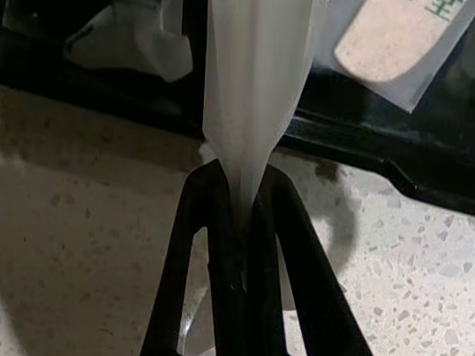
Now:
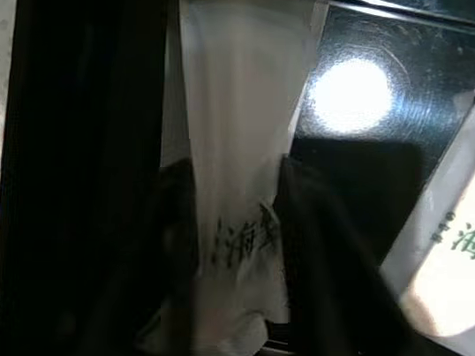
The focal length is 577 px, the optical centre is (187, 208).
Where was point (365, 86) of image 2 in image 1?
out of view
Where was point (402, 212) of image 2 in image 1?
out of view
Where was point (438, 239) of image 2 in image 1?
out of view
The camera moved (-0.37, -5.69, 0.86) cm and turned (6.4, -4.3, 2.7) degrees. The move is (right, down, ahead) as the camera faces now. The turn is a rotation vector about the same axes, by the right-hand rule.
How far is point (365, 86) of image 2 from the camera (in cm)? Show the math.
Same point in image 1: out of view, so can't triangulate
Estimated depth ~ 14.9 cm
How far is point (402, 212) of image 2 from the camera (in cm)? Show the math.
Same point in image 1: out of view, so can't triangulate
Estimated depth ~ 15.4 cm
